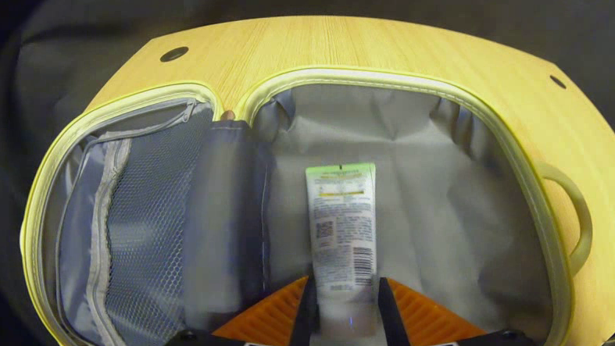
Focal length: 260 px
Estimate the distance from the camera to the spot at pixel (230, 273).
12.0 centimeters
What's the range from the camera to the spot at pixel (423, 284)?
15.6 centimeters
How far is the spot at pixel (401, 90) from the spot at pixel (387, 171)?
8.8 centimeters
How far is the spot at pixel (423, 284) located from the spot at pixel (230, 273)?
13.7 centimeters
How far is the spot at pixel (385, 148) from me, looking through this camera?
23.2 centimeters
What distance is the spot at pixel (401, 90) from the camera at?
20.9 centimeters
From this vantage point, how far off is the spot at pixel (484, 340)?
5.4 centimeters
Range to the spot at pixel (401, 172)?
21.5 centimeters
